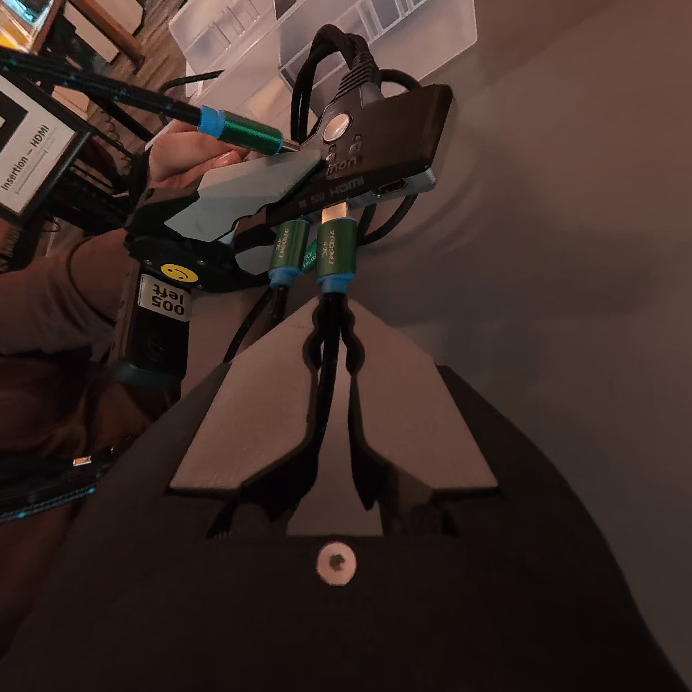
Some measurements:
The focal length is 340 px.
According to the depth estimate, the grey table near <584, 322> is 17.1 cm from the camera.
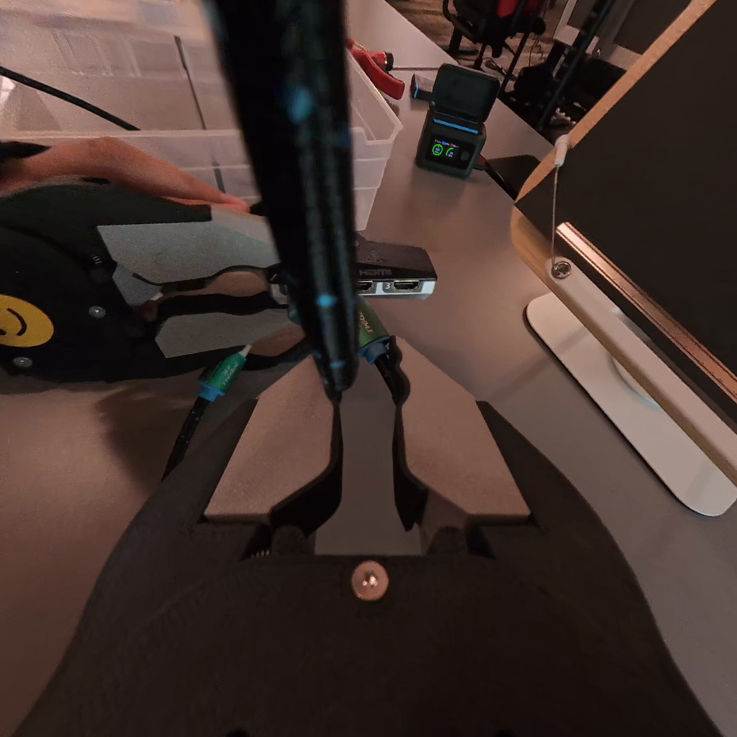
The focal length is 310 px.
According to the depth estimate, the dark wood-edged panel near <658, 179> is 18.1 cm from the camera.
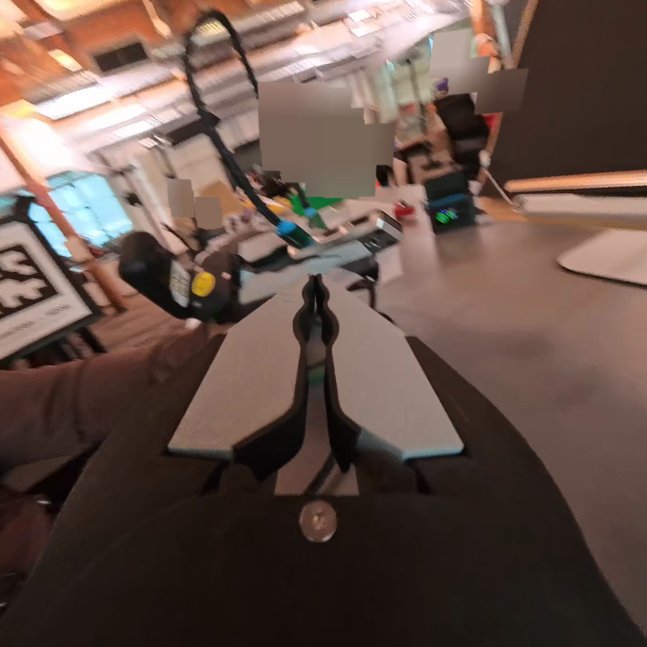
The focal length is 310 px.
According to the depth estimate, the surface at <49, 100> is 342.0 cm from the camera.
